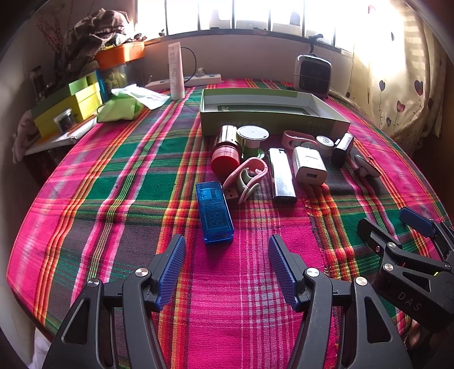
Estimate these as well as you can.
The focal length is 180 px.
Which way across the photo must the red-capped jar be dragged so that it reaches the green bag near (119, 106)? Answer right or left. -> Left.
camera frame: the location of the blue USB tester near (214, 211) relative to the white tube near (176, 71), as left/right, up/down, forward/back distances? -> Right by 10.5 centimetres; down by 29.0 centimetres; back by 18.7 centimetres.
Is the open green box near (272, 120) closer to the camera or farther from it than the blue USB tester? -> Farther.
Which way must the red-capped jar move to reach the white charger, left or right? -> Right.
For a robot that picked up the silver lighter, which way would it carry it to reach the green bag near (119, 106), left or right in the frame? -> Left.
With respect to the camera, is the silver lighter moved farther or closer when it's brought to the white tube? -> Farther.
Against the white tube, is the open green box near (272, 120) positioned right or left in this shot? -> Right.
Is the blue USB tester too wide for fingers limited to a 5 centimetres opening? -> No.
